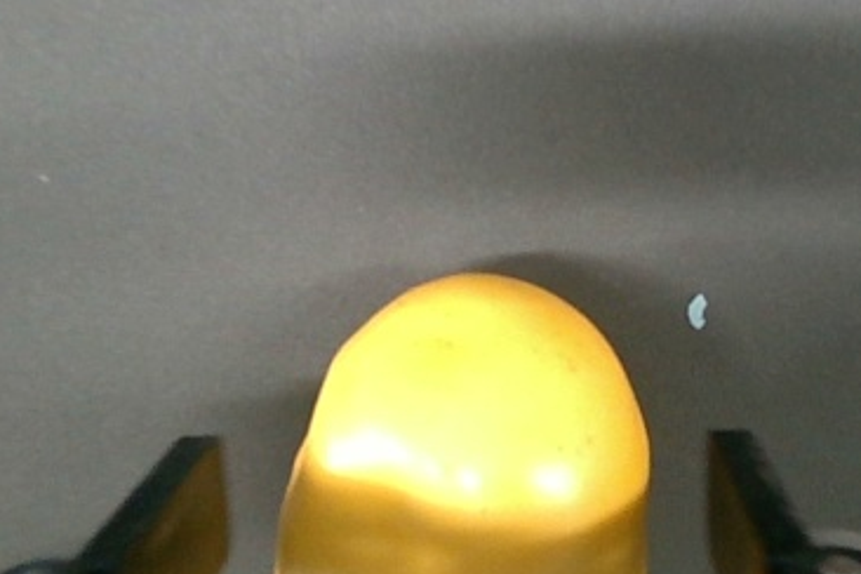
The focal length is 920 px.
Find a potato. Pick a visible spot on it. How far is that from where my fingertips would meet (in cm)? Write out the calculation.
Where the fingertips would meet: at (470, 500), depth ≈ 16.4 cm
Potato: at (466, 488), depth ≈ 13.3 cm
Forward = object depth − fingertip depth = 13.3 − 16.4 = -3.1 cm
Right of the fingertips ≈ 0.2 cm
Down from the fingertips ≈ -1.4 cm
Straight-line distance = √(forward² + right² + down²) = √((-3.1)² + 0.2² + (-1.4)²) = 3.4 cm
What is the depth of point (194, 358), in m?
0.178
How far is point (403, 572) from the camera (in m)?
0.134
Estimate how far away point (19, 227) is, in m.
0.173
